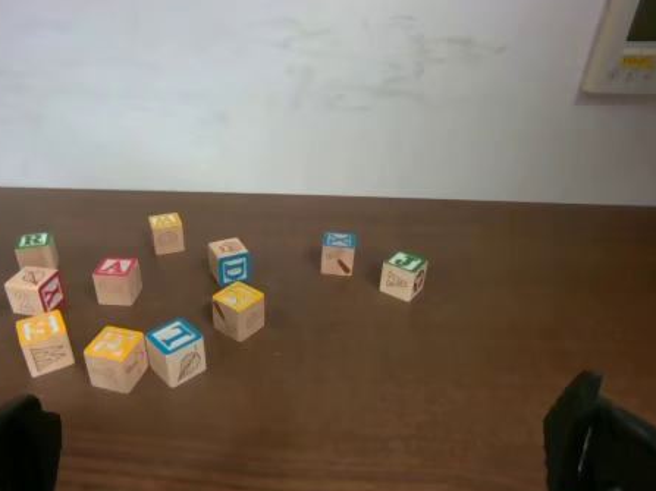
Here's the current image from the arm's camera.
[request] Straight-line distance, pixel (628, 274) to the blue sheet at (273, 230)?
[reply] No blue sheet visible.
[request] From this vantage point, how far off is the block at (116, 279)?
[reply] 0.387 m.
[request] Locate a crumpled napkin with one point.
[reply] No crumpled napkin visible.
